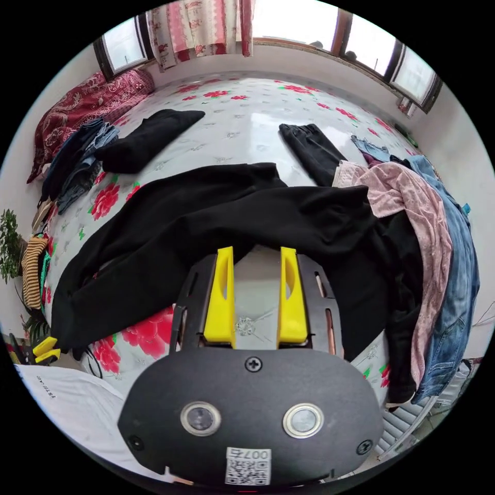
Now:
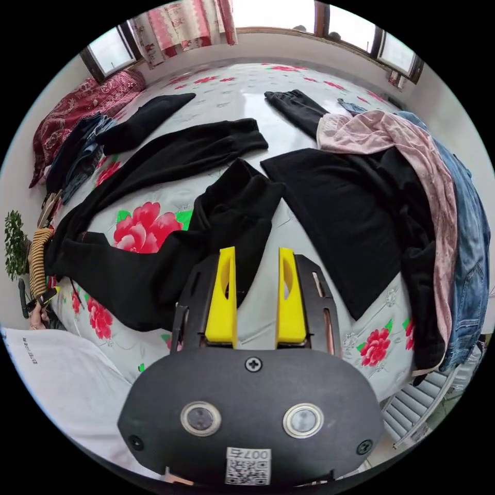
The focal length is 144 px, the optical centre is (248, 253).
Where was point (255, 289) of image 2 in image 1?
hidden
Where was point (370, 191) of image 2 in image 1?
[371, 258]
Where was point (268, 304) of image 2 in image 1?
hidden
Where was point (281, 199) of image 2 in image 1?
hidden
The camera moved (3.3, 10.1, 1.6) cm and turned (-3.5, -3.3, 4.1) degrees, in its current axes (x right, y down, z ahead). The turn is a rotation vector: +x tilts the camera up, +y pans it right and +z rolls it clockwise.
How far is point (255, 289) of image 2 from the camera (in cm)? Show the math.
Match in image 1: hidden, so can't triangulate
Estimated depth ≈ 19.7 cm
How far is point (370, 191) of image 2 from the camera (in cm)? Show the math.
Match in image 1: (371, 258)
Lens distortion: too large to triangulate
Estimated depth ≈ 21.1 cm
